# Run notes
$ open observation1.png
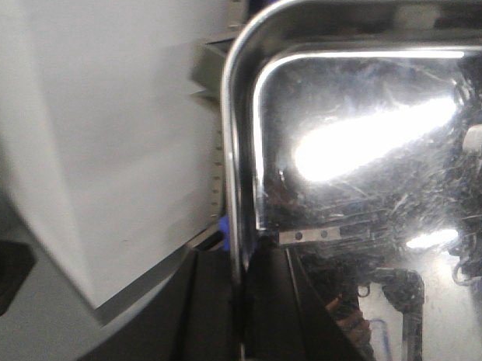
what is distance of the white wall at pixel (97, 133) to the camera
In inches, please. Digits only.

28.2

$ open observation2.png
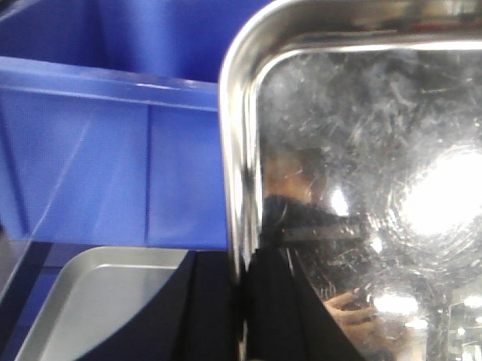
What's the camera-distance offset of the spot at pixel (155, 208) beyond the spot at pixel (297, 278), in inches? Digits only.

8.8

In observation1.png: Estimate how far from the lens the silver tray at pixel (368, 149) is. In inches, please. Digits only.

5.8

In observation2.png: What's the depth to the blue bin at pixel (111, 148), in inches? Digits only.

11.0

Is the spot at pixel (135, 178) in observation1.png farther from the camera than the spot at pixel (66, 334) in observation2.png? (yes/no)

Yes

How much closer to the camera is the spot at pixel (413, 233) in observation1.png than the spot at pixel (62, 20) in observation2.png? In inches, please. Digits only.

11.3

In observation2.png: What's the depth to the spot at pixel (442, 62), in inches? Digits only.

5.6

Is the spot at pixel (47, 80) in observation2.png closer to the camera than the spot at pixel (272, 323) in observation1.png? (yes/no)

No

